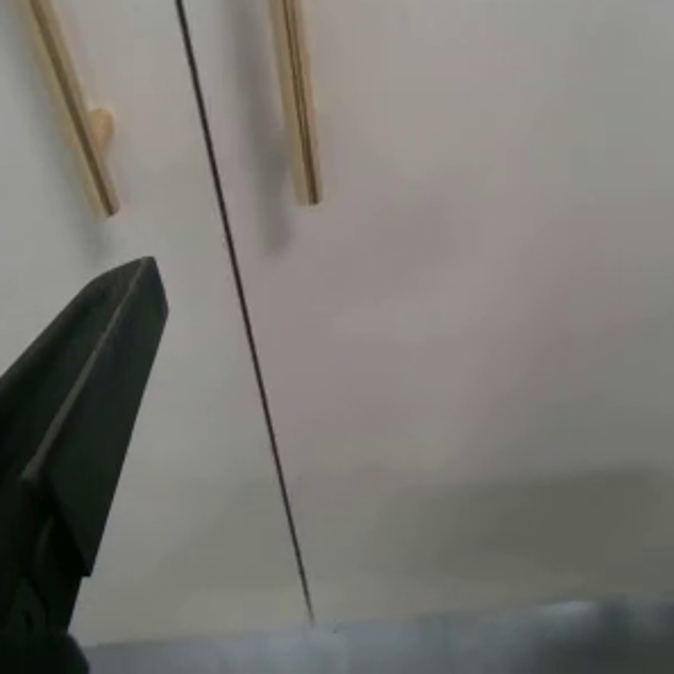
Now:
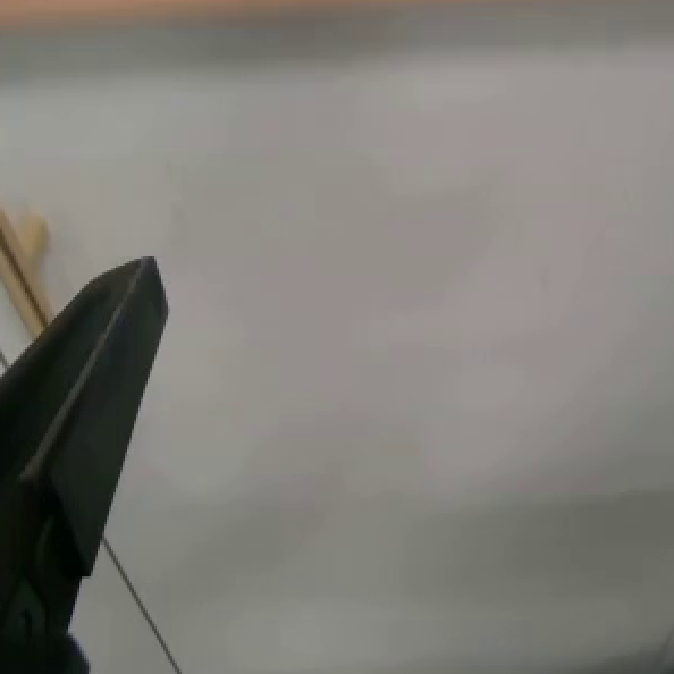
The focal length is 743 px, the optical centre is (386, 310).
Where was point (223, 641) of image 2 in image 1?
[351, 514]
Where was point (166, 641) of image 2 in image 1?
[291, 511]
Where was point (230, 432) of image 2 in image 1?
[445, 187]
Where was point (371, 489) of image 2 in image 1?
[571, 287]
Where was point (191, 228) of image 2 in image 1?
out of view
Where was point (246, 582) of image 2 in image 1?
[399, 425]
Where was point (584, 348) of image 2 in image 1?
out of view
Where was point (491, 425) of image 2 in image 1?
out of view
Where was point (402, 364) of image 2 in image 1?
[662, 89]
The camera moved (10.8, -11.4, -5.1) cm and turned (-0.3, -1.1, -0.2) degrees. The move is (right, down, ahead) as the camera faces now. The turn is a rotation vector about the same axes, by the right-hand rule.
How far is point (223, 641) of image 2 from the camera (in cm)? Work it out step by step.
Match in image 1: (351, 514)
Lens distortion: small
Corrected for the turn = (351, 514) rotated by (0.3, 1.1, 0.2) degrees = (365, 510)
Shift in x = 365 - 223 = 142 px
Pixels from centre = 365 - 386 = -21 px
Depth = (focal length * move right - pixels from centre * move ahead) / shift = (743 * 10.8 - (-21) * (-5.1)) / 142 = (8024.4 - 107.1) / 142 = 7917.3 / 142 = 55.8 cm
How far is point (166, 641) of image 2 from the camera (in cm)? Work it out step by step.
Match in image 1: (291, 511)
Lens distortion: small
Corrected for the turn = (291, 511) rotated by (0.3, 1.1, 0.2) degrees = (305, 506)
Shift in x = 305 - 166 = 139 px
Pixels from centre = 305 - 386 = -81 px
Depth = (focal length * move right - pixels from centre * move ahead) / shift = (743 * 10.8 - (-81) * (-5.1)) / 139 = (8024.4 - 413.1) / 139 = 7611.3 / 139 = 54.8 cm
